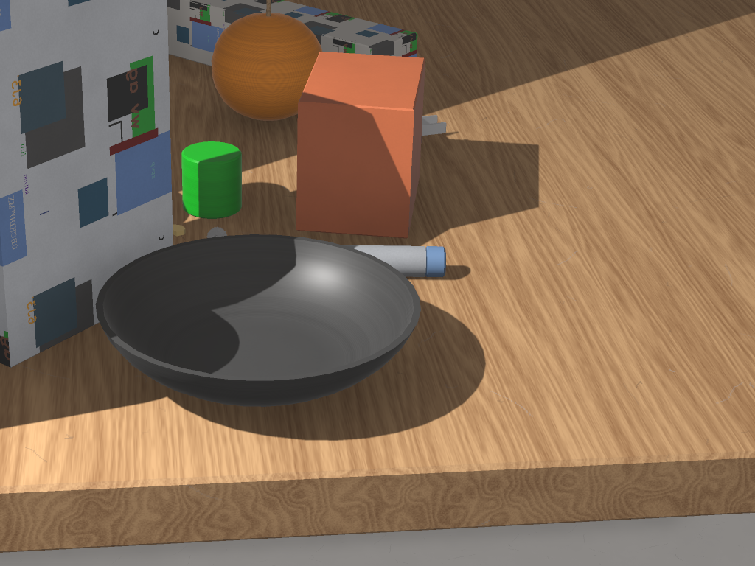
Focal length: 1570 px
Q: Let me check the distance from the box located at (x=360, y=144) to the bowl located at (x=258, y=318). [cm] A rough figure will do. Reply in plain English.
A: Approximately 12 cm.
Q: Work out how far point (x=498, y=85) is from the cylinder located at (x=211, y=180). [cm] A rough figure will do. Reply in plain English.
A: They're about 28 cm apart.
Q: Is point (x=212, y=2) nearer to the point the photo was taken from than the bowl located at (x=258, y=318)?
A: No.
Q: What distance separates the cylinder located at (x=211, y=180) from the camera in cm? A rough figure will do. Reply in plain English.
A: That's 80 cm.
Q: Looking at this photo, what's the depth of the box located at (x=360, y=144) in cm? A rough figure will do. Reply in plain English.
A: Its depth is about 78 cm.
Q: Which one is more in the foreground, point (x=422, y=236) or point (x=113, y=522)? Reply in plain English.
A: Looks like point (x=113, y=522).
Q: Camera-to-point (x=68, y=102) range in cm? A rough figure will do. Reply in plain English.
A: Approximately 65 cm.
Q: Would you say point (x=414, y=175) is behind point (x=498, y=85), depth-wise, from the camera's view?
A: No.
